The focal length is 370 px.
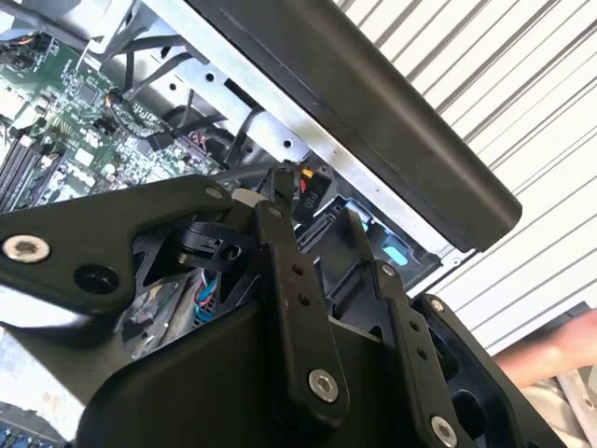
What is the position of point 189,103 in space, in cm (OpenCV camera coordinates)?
(-8.9, -10.0, 30.6)

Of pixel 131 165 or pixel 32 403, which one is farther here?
pixel 131 165

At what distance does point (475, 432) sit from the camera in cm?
8.8

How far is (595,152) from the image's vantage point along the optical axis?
1.100ft

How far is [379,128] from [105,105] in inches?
9.74

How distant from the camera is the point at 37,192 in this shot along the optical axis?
334 mm

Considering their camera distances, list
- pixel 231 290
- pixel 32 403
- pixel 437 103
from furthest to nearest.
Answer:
pixel 437 103 > pixel 231 290 > pixel 32 403

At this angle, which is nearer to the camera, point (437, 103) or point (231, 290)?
point (231, 290)

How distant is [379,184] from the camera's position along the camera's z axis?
0.574 feet

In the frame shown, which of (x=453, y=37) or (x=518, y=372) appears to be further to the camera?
(x=518, y=372)

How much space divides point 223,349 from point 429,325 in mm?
67

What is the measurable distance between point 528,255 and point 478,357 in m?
0.353

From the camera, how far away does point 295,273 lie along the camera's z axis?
92 millimetres

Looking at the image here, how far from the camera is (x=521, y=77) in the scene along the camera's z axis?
0.308 m

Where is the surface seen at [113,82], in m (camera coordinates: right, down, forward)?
(-0.149, -0.114, 0.297)

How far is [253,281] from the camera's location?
9.5 cm

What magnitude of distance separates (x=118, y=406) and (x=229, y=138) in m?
0.279

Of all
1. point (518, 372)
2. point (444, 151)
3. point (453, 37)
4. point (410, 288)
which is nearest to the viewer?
point (444, 151)

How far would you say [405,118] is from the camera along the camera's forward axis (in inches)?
6.34

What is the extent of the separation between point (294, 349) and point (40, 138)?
0.340m

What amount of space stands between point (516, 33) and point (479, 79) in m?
0.041

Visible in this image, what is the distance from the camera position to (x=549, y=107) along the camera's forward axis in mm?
319

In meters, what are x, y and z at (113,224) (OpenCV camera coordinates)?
(-0.038, 0.000, 0.077)
